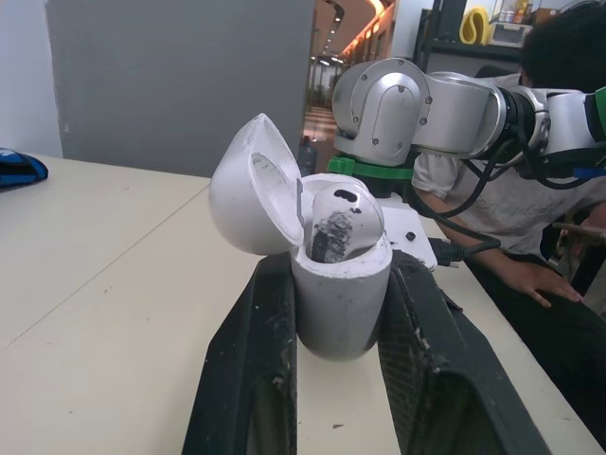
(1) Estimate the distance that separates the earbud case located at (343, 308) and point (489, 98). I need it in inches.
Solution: 10.7 in
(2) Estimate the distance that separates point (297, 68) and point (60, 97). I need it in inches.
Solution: 20.0 in
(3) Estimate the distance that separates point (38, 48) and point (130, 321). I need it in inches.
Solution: 29.3 in
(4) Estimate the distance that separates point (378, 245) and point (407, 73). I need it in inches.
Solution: 8.4 in
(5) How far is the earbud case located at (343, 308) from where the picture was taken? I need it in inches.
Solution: 2.8 in
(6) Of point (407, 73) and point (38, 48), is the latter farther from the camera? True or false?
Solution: true
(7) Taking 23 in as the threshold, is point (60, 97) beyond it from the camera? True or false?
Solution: true
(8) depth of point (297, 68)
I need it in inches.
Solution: 29.6 in
